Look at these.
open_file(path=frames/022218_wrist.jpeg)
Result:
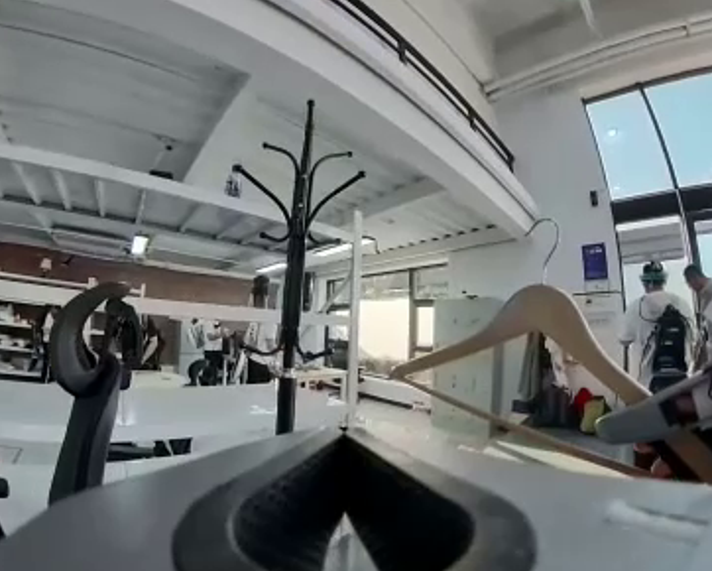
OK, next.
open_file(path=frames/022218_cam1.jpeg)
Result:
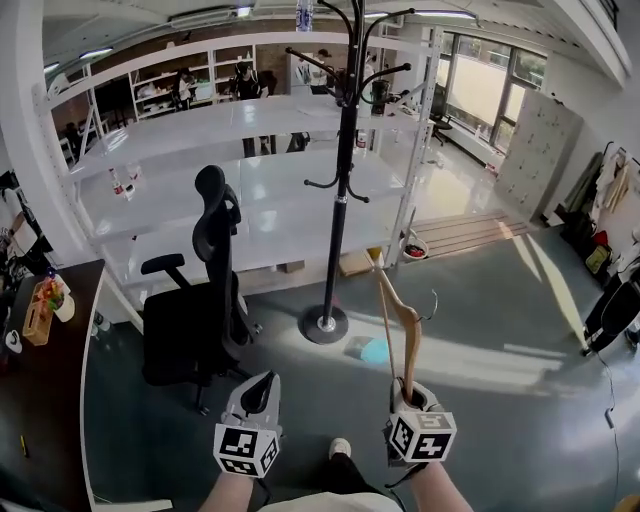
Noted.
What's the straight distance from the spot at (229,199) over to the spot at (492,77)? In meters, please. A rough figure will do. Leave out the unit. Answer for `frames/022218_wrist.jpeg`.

4.6

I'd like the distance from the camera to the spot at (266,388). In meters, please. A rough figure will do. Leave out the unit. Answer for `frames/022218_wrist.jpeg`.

1.6

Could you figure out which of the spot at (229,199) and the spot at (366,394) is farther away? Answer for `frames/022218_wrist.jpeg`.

spot at (366,394)

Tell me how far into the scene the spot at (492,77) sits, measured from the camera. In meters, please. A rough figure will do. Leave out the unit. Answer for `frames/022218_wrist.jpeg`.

3.7

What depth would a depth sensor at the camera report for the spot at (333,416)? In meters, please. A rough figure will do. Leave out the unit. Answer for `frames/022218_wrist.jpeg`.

1.3

